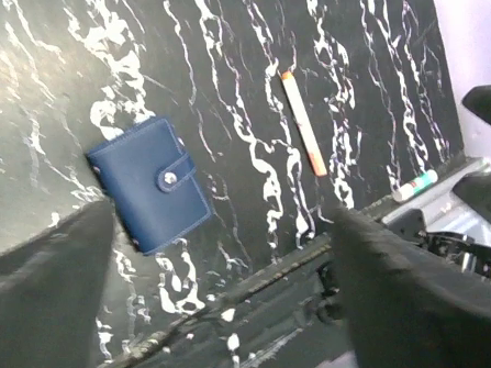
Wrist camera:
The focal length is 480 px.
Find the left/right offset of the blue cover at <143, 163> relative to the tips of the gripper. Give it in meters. Left by 0.070 meters.
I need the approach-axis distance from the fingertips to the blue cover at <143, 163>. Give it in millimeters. ~175 millimeters.
